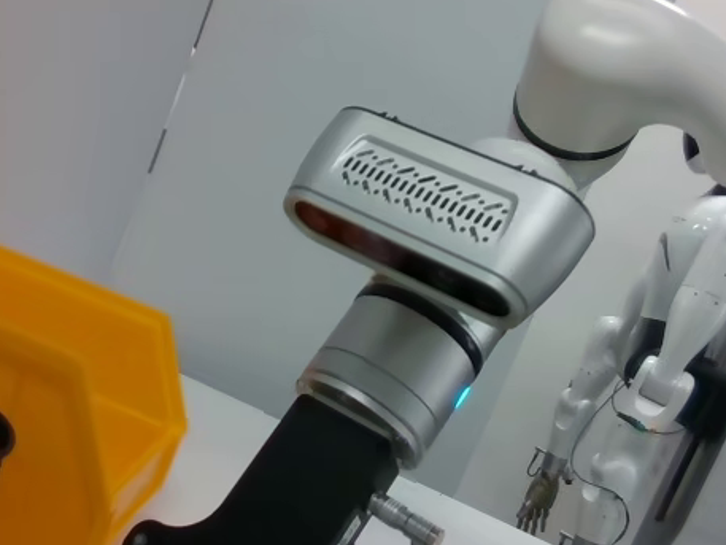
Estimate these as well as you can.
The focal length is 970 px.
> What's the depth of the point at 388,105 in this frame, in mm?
It's 918 mm away.
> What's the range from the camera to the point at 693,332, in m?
I'd estimate 1.878 m.
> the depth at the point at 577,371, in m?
2.469 m.
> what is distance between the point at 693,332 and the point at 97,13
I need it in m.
Just about 1.458 m.
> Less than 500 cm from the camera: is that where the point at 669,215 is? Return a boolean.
true
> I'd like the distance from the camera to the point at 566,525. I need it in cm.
Around 214.0 cm.
